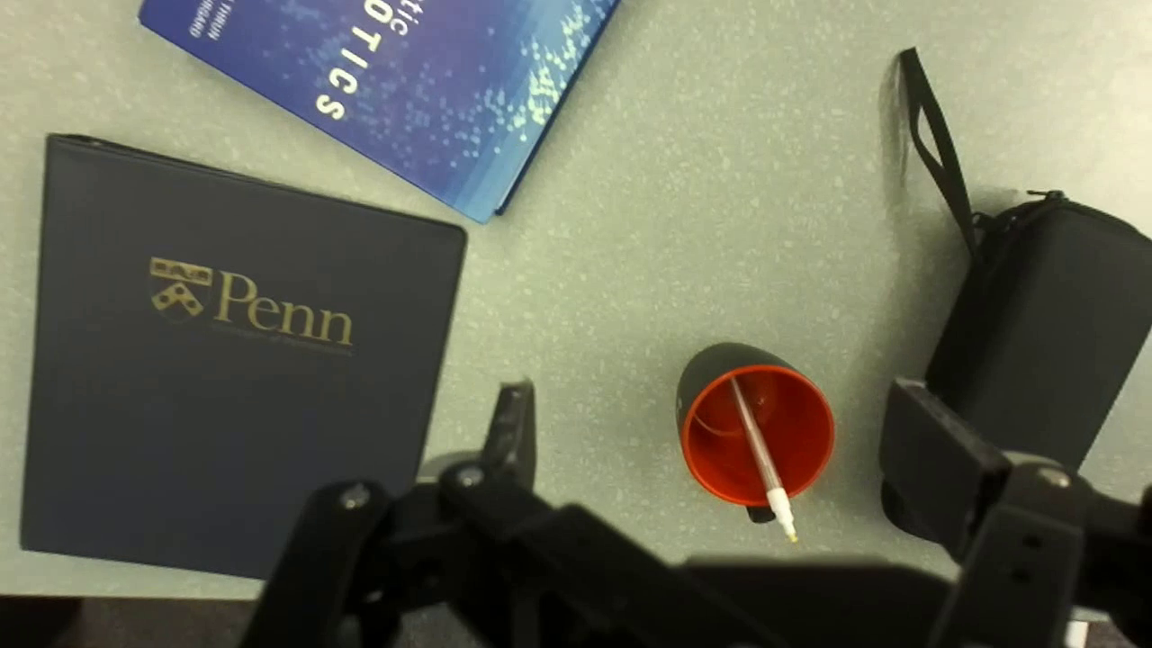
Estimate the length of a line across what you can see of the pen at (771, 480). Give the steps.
Real span ≈ 10.1 cm
Endpoints: (740, 387), (792, 542)
Span in pixels = √((792 - 740)² + (542 - 387)²) = 163 px
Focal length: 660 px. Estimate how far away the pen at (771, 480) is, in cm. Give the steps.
Distance from the camera = focal length × real span / span in pixels = 660 × 10.1 / 163 = 40.9 cm
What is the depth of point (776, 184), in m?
0.439
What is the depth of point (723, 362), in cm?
40.9
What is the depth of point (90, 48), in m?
0.425
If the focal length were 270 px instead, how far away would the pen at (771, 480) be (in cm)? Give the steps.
Distance from the camera = focal length × real span / span in pixels = 270 × 10.1 / 163 = 16.7 cm
